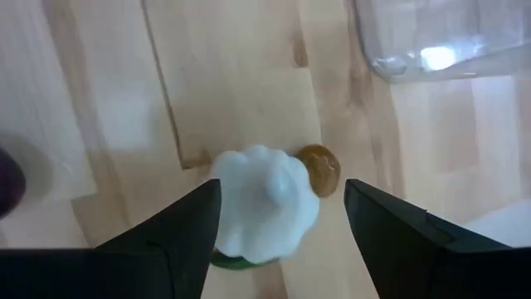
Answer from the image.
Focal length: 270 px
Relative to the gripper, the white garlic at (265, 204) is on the left.
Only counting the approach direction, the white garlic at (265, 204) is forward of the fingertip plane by 5 millimetres.
